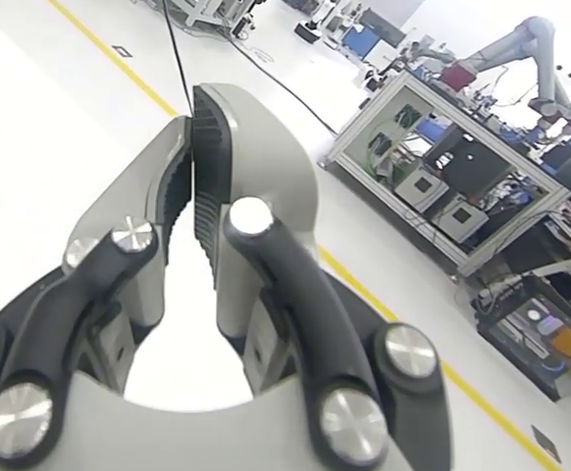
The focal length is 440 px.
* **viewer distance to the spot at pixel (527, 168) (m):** 3.24
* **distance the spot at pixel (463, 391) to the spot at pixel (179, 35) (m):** 3.03
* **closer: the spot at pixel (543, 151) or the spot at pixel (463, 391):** spot at pixel (463, 391)
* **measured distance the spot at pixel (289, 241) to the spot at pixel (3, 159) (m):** 0.48
